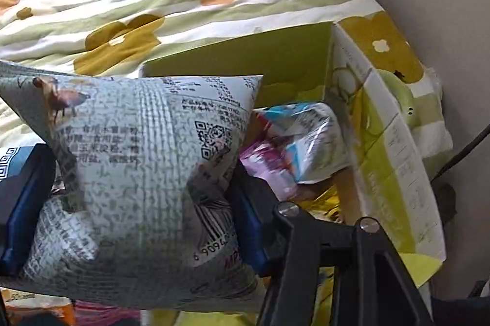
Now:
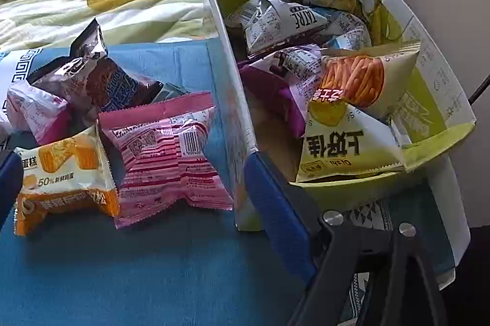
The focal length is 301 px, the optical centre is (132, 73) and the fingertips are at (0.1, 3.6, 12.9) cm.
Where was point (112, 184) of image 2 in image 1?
[68, 301]
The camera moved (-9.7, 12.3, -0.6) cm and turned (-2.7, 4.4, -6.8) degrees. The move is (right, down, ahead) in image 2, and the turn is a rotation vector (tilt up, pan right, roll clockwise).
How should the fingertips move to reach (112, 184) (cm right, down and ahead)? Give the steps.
Same point in image 1: (68, 301)
Lens distortion: too large to triangulate
Depth by eye ≈ 26.2 cm
Right of the camera ≈ -1.8 cm
Down from the camera ≈ 10.1 cm
From the fingertips = (right, down, depth) − fingertips = (-1.8, 10.1, 26.2) − (0.1, 3.6, 12.9) = (-1.9, 6.5, 13.3) cm
Between the fingers? no
